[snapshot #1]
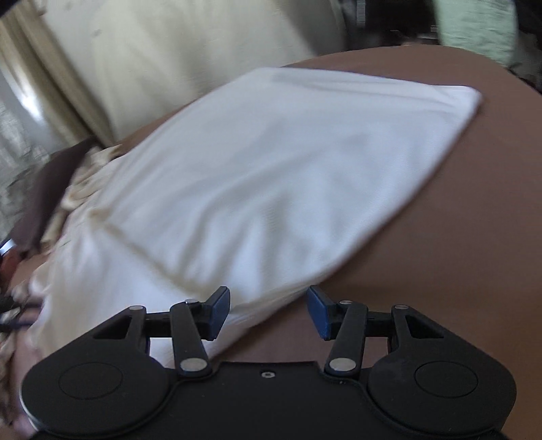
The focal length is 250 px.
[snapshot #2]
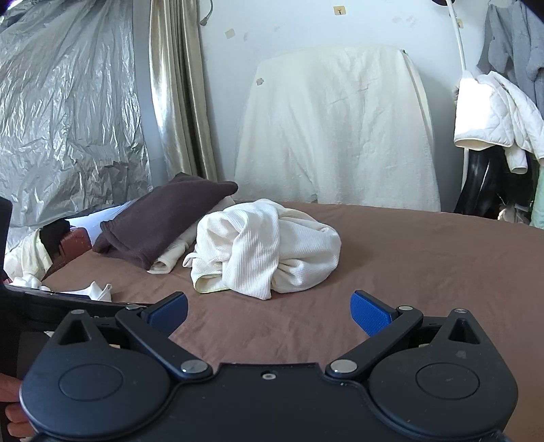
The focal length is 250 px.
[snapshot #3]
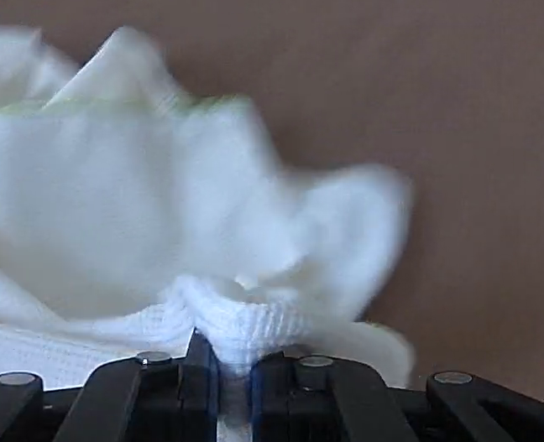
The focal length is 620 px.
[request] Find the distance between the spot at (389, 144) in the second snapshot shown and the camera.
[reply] Roughly 79.2 cm
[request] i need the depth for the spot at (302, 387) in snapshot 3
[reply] Roughly 10.2 cm
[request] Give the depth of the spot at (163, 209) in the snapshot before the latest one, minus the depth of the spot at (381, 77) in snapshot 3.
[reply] 14.2 cm
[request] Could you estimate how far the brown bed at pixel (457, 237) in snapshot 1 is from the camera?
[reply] Roughly 15.4 cm
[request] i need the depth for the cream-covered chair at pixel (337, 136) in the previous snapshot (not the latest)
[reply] Roughly 83.3 cm
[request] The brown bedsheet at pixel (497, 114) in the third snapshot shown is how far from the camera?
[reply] Roughly 40.3 cm
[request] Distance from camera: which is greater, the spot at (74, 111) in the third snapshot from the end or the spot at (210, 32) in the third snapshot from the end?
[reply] The spot at (74, 111) in the third snapshot from the end
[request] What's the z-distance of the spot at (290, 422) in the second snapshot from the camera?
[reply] Roughly 4.0 cm
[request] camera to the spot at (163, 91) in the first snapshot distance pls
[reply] Roughly 77.8 cm
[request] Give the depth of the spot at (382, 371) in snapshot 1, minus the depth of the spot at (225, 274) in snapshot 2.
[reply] -37.0 cm
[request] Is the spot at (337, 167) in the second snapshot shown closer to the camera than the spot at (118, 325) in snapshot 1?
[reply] No
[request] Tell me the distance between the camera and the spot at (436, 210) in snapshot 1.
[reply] Roughly 17.3 cm
